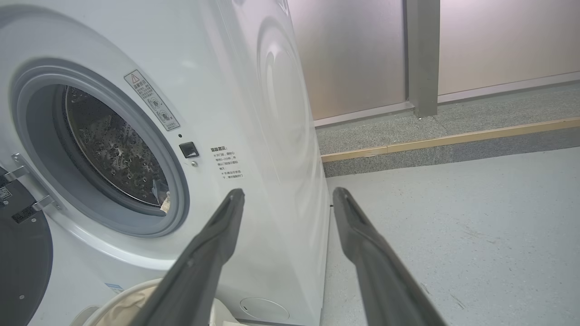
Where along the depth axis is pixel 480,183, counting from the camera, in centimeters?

I'd say 74.6 centimeters.

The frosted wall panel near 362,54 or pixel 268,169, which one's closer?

Pixel 268,169 is closer to the camera.

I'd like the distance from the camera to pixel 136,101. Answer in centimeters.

29.1 centimeters, roughly.

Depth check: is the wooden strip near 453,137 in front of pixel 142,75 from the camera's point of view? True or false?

false

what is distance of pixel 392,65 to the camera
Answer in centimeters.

That's 103.7 centimeters.

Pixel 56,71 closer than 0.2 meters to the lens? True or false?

false

